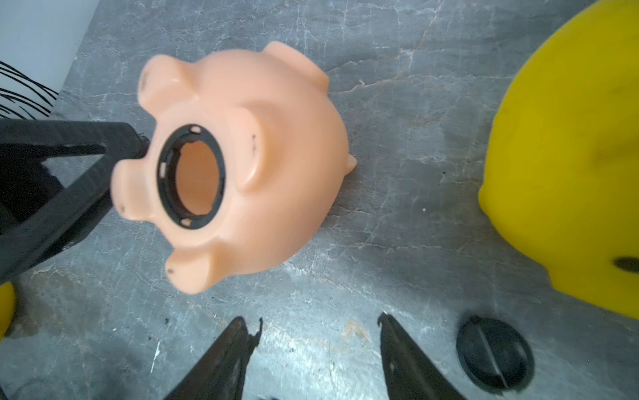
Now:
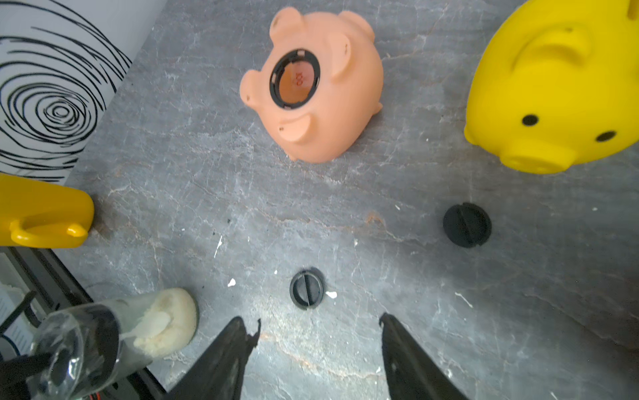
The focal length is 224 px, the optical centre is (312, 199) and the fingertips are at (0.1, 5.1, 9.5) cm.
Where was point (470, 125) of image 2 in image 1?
[492, 214]
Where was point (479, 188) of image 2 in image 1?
[507, 289]
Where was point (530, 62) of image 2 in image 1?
out of view
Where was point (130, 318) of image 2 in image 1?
out of view
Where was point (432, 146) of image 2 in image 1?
[431, 220]
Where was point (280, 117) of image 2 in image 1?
[175, 242]
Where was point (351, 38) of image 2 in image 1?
[267, 114]
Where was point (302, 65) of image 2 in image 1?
[204, 146]
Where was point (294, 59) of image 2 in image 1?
[190, 139]
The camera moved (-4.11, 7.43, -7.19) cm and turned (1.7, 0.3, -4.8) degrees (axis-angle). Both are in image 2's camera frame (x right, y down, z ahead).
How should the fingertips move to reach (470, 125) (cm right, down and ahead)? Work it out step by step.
Same point in image 1: (492, 214)
Lens distortion: small
Without the rotation = (492, 214) rotated by (-1.7, -0.3, 4.8) degrees = (489, 236)
Shift in y = 236 - 125 = 111 px
Pixels from centre = 236 - 199 = 37 px
Depth = (focal length * move down - pixels from centre * move ahead) / shift = (224 * 7.43 - 37 * (-7.19)) / 111 = (1664.32 - (-266.03)) / 111 = 1930.35 / 111 = 17.4 cm
Right of the camera: about 12.3 cm
Down from the camera: about -5.3 cm
Offset = (right, down, depth) - fingertips = (12.3, -5.3, 17.4) - (0.1, 5.1, 9.5) = (12.2, -10.4, 7.9) cm
Is that point where the fingertips would close? no
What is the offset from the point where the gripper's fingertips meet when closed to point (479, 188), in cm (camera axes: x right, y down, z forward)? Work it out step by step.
Same point in image 1: (507, 289)
Lens distortion: small
Without the rotation = (507, 289) rotated by (-1.7, -0.3, 4.8) degrees = (499, 313)
Shift in y = 313 - 188 = 125 px
Pixels from centre = 313 - 199 = 114 px
Depth = (focal length * move down - pixels from centre * move ahead) / shift = (224 * 7.43 - 114 * (-7.19)) / 125 = (1664.32 - (-819.66)) / 125 = 2483.98 / 125 = 19.9 cm
Right of the camera = (x - centre x) * depth / focal length = (479 - 312) * 19.9 / 224 = 14.8 cm
Down from the camera = (y - centre y) * depth / focal length = (188 - 199) * 19.9 / 224 = -1.0 cm
Offset = (right, down, depth) - fingertips = (14.8, -1.0, 19.9) - (0.1, 5.1, 9.5) = (14.7, -6.1, 10.4) cm
Is that point where the fingertips would close? no
